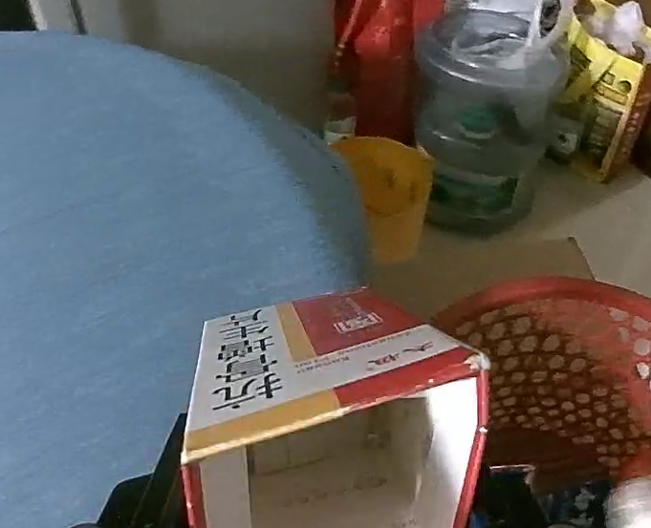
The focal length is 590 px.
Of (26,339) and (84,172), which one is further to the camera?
(84,172)

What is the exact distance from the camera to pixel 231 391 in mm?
95

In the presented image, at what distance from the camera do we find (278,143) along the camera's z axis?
1.121 ft

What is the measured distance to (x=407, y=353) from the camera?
96mm

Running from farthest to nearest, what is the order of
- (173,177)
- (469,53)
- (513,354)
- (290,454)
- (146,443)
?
(469,53)
(513,354)
(173,177)
(146,443)
(290,454)

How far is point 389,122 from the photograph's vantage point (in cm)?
108.9

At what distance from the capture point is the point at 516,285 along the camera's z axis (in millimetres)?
324

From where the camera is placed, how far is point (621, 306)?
1.058ft

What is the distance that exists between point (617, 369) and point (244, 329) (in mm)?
301

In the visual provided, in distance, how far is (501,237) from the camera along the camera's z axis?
1.08 metres

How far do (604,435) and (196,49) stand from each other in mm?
802

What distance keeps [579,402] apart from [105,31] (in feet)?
2.50

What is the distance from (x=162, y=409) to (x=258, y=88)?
34.27 inches

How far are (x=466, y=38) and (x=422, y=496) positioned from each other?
96.9cm

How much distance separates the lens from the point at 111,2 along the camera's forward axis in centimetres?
73.5

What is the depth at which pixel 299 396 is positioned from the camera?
0.09 metres

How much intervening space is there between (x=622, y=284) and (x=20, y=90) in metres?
1.03

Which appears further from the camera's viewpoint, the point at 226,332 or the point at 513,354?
the point at 513,354

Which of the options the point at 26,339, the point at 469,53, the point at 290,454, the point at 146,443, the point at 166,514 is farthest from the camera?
the point at 469,53

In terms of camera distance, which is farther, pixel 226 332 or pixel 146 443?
pixel 146 443

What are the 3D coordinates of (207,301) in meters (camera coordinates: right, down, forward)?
(-0.053, 0.017, 0.262)

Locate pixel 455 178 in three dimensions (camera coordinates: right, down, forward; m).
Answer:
(0.227, -0.150, 1.004)

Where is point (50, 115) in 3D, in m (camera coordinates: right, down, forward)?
(-0.193, -0.106, 0.372)
